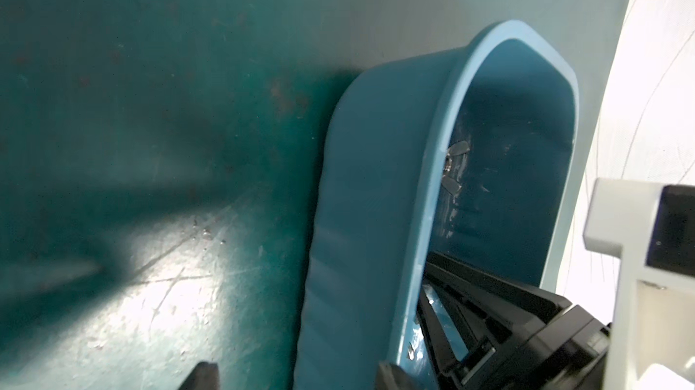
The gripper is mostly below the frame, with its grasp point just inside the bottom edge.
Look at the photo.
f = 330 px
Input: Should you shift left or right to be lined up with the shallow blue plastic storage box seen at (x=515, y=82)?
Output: right
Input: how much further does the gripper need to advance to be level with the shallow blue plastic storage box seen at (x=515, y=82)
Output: ~0.112 m
